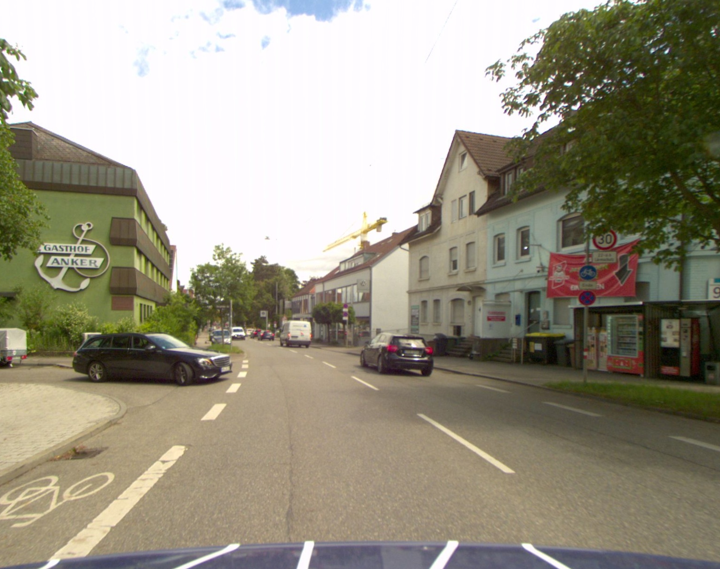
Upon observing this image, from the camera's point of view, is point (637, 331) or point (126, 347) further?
point (637, 331)

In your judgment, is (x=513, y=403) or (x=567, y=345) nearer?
(x=513, y=403)

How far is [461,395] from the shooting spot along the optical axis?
10.9 meters

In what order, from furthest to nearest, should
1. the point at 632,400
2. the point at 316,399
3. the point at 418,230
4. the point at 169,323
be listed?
the point at 418,230 > the point at 169,323 > the point at 632,400 > the point at 316,399

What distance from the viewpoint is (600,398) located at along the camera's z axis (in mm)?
10641

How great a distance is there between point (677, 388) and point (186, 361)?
45.1 feet

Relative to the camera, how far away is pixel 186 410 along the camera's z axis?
27.1ft

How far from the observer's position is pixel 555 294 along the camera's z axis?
1919cm

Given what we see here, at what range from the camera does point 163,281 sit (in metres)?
38.9

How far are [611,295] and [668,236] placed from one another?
4.27 meters

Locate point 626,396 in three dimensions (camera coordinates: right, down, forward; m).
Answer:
(6.18, 2.71, 10.64)

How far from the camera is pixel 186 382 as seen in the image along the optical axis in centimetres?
1081

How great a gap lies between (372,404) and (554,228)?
14.2 meters

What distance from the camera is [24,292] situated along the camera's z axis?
1940 centimetres

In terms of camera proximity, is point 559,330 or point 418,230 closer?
point 559,330

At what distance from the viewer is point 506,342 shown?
20.7 metres

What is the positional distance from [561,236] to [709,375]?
8072 mm

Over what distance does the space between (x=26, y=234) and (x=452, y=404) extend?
12.2 m

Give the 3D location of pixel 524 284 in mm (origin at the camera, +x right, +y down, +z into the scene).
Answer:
(7524, 114, 21130)

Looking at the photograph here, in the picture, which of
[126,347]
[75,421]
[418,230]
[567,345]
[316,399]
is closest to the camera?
[75,421]

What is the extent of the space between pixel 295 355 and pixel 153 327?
26.9 feet

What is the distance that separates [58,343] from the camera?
61.7 ft

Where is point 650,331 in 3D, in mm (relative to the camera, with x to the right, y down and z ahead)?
(8718, 1512, 14057)
